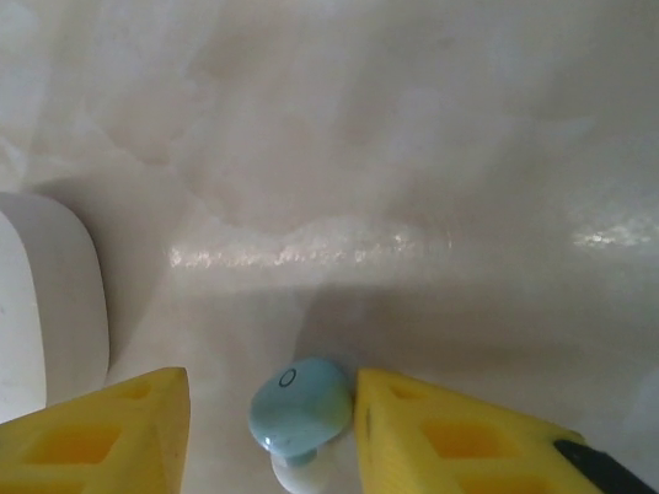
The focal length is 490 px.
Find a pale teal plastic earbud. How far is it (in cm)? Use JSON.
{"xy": [301, 407], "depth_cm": 9.1}
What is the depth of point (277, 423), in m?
0.093
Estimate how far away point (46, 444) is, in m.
0.067
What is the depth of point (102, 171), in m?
0.120
